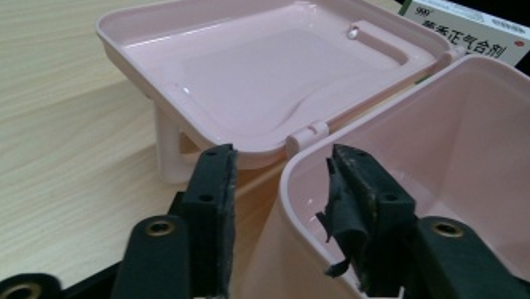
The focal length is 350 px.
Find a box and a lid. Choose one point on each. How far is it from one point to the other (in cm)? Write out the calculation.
Box: at (492, 37), depth: about 37.2 cm
Lid: at (259, 61), depth: about 24.9 cm
Gap in the image plane: about 26.3 cm
Depth gap = 37.2 - 24.9 = 12.3 cm
Total distance = sqrt(gap in the image plane^2 + depth gap^2) = sqrt(26.3^2 + 12.3^2) = 29.0 cm
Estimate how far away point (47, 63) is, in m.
0.329
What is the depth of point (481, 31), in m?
0.369
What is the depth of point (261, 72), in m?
0.239
